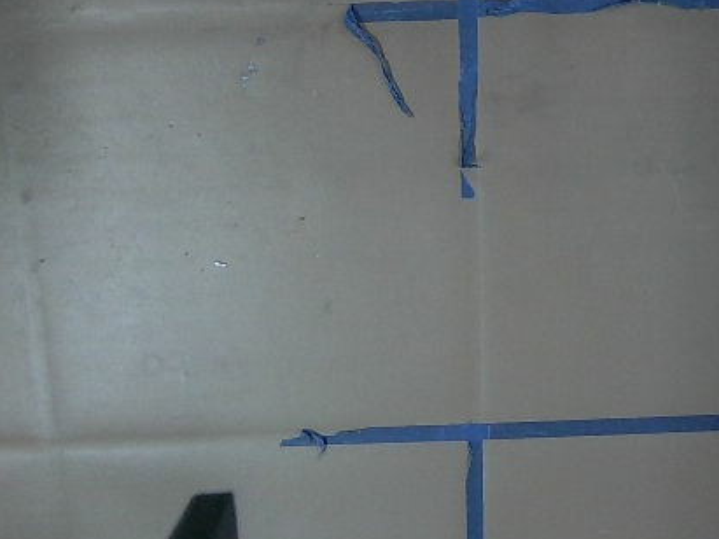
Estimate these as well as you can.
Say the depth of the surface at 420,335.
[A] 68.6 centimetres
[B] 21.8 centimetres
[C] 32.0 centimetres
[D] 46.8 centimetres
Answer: D
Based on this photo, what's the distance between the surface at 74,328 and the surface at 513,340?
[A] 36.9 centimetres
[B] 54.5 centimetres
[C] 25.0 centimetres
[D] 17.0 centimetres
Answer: C
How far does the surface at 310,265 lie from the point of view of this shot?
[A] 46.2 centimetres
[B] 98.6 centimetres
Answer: A
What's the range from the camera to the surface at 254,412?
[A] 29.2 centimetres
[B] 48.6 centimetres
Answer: B
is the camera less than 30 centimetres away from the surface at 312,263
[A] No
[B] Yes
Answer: A
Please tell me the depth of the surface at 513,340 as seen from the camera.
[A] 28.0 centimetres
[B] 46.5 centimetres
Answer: B
